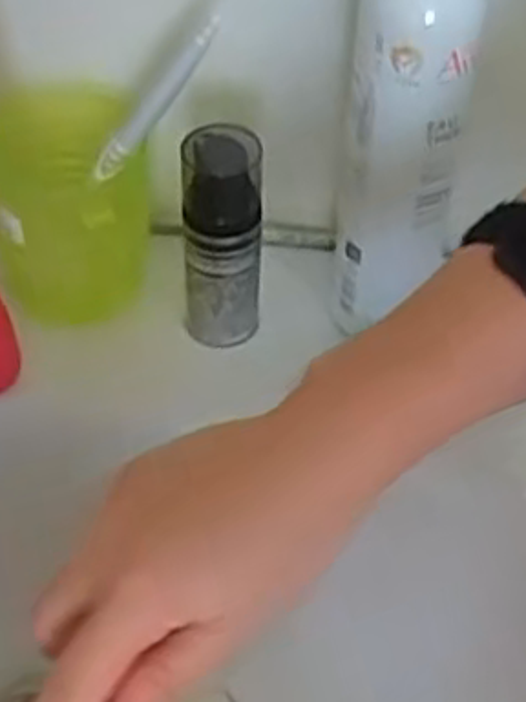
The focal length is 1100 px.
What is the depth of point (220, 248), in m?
0.534
